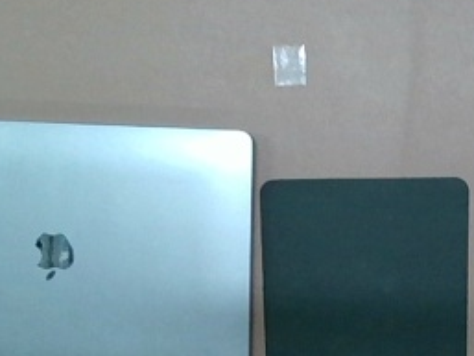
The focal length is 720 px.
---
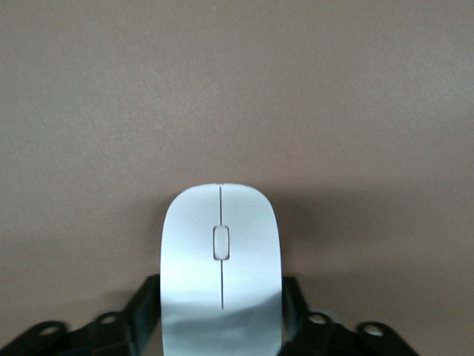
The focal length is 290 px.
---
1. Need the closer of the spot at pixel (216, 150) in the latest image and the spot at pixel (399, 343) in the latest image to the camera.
spot at pixel (399, 343) in the latest image
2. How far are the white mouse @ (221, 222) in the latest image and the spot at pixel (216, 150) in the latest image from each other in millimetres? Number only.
38
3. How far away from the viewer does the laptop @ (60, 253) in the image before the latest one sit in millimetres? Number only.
582
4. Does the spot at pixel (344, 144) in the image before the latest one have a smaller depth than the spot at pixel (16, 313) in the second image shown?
no
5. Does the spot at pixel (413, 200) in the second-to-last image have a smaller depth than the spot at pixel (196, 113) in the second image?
no
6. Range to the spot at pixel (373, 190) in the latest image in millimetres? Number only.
157
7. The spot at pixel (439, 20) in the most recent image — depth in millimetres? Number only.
151
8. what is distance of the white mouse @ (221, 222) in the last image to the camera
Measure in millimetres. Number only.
135
